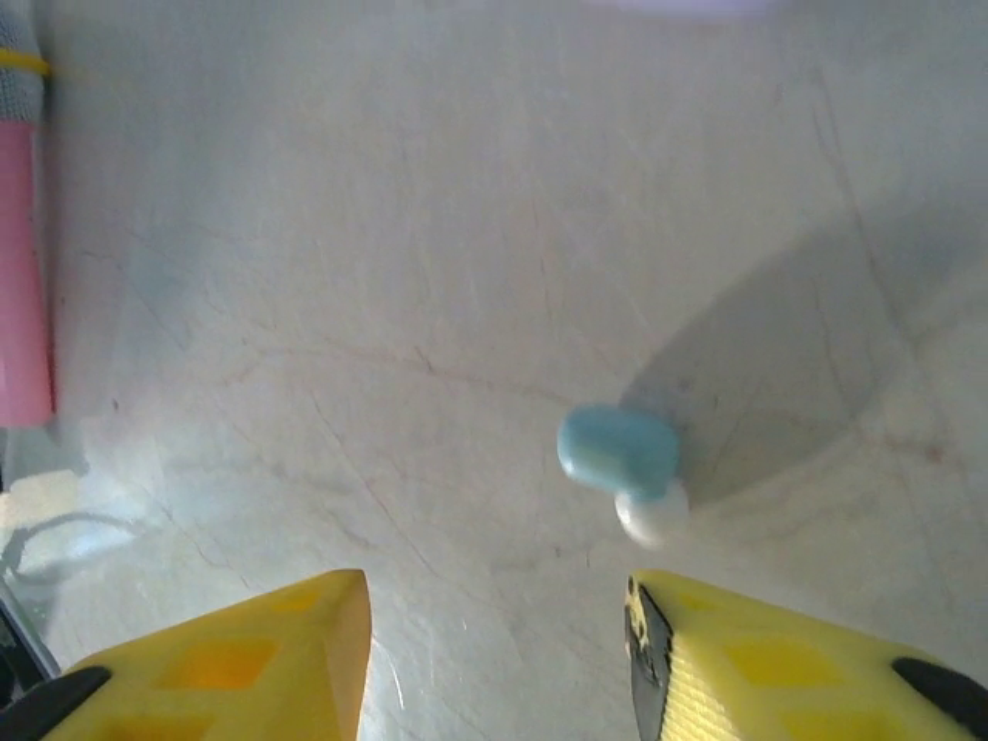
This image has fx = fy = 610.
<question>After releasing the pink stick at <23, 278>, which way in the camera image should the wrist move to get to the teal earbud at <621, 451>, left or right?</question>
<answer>Right</answer>
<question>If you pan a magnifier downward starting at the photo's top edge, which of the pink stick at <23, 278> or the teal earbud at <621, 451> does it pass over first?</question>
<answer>The pink stick</answer>
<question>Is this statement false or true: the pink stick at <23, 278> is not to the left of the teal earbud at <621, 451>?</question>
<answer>False</answer>
